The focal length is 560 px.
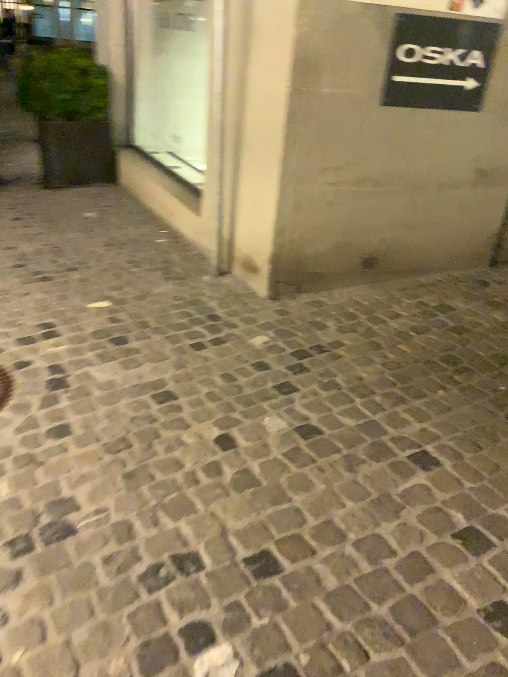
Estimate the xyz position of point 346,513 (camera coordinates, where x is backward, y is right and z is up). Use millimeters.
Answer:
(-1645, 276, -536)

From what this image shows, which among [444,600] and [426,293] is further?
[426,293]

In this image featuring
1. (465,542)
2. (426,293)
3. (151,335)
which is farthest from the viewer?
(426,293)

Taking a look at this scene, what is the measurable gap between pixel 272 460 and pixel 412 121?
1.95m

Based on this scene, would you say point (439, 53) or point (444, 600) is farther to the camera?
point (439, 53)

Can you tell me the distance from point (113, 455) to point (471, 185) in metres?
2.44

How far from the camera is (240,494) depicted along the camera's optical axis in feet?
5.59

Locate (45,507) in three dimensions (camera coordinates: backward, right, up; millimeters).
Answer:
(-1642, -612, -520)

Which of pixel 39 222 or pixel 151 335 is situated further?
pixel 39 222

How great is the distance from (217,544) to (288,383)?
0.87 m

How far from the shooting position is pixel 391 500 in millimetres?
1698

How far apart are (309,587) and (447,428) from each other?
35.4 inches

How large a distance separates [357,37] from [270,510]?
216 cm

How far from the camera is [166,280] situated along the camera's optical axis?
11.0 ft

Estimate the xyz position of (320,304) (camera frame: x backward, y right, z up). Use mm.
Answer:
(-3012, 362, 146)

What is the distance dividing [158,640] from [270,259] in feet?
6.87

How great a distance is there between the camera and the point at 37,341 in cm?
261

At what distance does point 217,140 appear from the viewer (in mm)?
3295

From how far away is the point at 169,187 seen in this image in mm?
4668

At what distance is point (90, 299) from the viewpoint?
3.07 metres

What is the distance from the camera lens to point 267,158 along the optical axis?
9.41 ft

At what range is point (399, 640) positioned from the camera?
1.28 metres

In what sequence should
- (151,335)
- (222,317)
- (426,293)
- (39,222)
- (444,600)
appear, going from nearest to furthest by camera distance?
(444,600), (151,335), (222,317), (426,293), (39,222)
